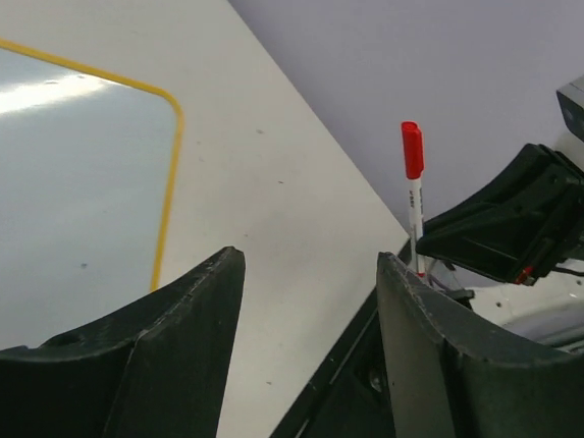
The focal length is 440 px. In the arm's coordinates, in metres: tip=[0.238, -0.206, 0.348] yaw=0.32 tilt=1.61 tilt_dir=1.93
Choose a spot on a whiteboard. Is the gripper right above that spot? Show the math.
Whiteboard: pixel (38, 141)
Where the gripper would land: below the image
Error right in the image ≈ -0.101 m
Error up in the image ≈ 0.154 m
Image right, in the arm's axes = (cos(yaw), sin(yaw)) = (cos(0.32), sin(0.32)) = (0.949, 0.315)
Image up, in the arm's axes = (-sin(yaw), cos(yaw)) = (-0.315, 0.949)
Move = error right · image right + error up · image up = -0.101 · (0.949, 0.315) + 0.154 · (-0.315, 0.949) = (-0.144, 0.114) m
Target = tip + move = (0.238, -0.206) + (-0.144, 0.114) = (0.094, -0.092) m
Distance to move = √((-0.144)² + 0.114²) = 0.184 m
Lined up (within 0.02 m)? 0.184 ≥ 0.02, so no
